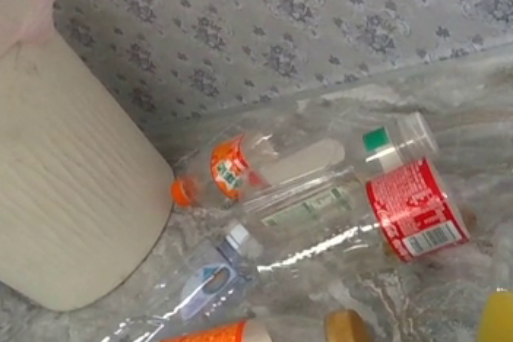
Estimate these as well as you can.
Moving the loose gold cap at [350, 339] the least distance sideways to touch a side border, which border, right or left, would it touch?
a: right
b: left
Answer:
a: right
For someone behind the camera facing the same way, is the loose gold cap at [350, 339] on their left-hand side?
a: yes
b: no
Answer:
b: no
